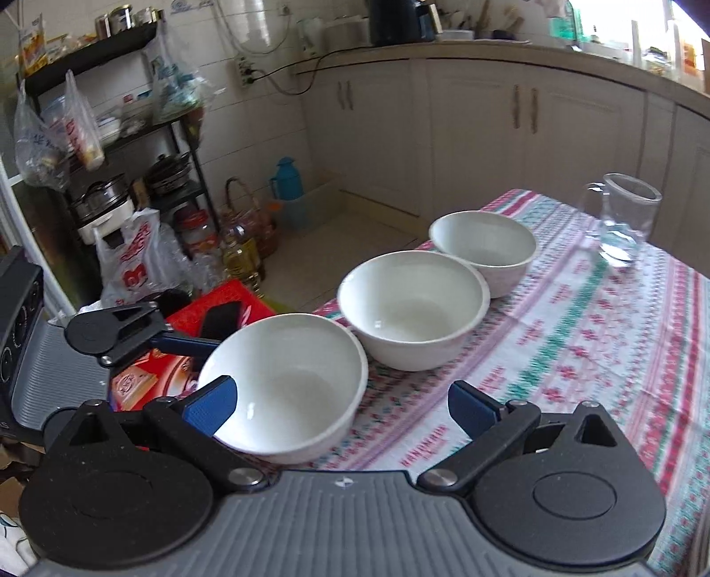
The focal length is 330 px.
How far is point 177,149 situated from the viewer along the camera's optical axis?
127.9cm

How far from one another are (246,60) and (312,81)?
356 mm

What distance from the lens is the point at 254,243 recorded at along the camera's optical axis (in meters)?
1.244

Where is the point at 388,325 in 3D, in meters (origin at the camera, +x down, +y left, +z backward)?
(0.017, -0.039, -0.285)

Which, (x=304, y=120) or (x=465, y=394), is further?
(x=304, y=120)

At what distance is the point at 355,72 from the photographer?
1162mm

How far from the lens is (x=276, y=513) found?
0.144 ft

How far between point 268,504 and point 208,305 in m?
0.609

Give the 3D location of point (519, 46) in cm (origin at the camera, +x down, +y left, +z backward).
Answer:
(-72.1, -49.1, -60.7)

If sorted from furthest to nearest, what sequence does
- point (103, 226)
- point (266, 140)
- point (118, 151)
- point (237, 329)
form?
1. point (266, 140)
2. point (118, 151)
3. point (103, 226)
4. point (237, 329)

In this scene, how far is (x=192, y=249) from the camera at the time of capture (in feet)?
4.235

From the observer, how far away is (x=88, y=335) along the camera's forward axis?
0.180 meters

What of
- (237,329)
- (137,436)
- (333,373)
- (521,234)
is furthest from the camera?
(237,329)

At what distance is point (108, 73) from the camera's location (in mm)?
889

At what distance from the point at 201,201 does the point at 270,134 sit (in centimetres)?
50.9

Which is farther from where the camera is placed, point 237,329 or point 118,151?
point 118,151

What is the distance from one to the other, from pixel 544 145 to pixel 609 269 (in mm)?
695

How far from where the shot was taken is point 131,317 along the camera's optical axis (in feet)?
0.706

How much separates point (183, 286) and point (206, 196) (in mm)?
414

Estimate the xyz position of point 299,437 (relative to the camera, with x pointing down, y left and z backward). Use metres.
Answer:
(0.090, 0.030, -0.211)

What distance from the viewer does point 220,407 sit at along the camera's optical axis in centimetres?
11.7

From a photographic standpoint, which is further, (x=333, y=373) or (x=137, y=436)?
(x=333, y=373)

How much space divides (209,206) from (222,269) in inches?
12.48
